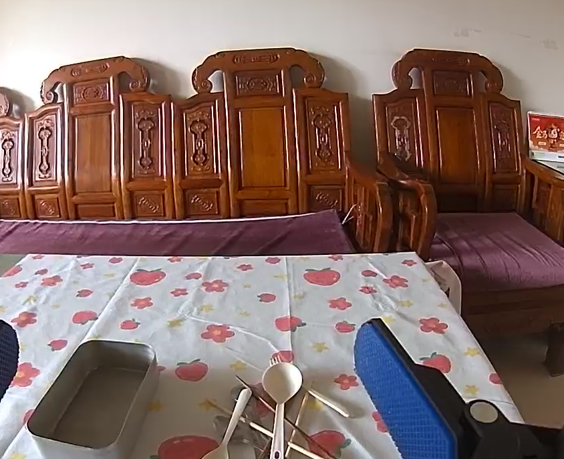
Which is at a greater distance from the camera, the empty rectangular metal tin at (93,405) or the spot at pixel (258,261)? Tell me briefly.
The spot at pixel (258,261), I'd say.

Which is more close to camera, the armchair at (491,241) or the spot at pixel (129,257)? Tell me briefly.
The closer one is the spot at pixel (129,257).

I want the depth gap: how far behind the spot at pixel (293,356) is the spot at pixel (23,64)? Tell me briefly.
34.7 in.

closer to camera: the spot at pixel (360,416) or the spot at pixel (16,194)? Tell me briefly.
The spot at pixel (360,416), it seems.

How much distance separates the camera from the spot at pixel (481,206)? Tell me briefly.
Looks like 61.8 in.

